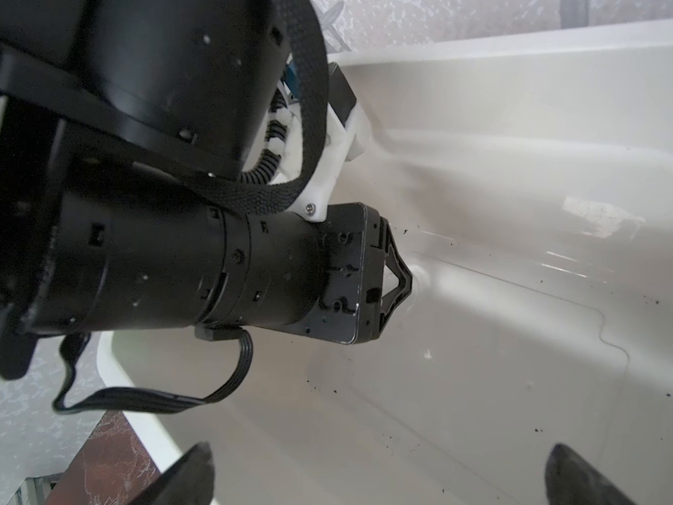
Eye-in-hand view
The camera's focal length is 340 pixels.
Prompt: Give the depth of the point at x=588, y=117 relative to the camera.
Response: 0.152 m

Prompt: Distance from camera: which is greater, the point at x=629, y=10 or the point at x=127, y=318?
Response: the point at x=629, y=10

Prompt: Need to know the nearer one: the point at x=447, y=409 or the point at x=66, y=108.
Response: the point at x=66, y=108

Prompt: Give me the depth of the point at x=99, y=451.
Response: 0.465 m

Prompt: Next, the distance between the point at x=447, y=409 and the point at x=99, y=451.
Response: 0.458 m

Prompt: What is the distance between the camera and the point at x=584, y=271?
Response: 0.241 m

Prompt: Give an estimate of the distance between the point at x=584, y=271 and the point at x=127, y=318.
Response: 0.287 m

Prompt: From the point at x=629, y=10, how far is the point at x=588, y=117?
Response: 0.222 m

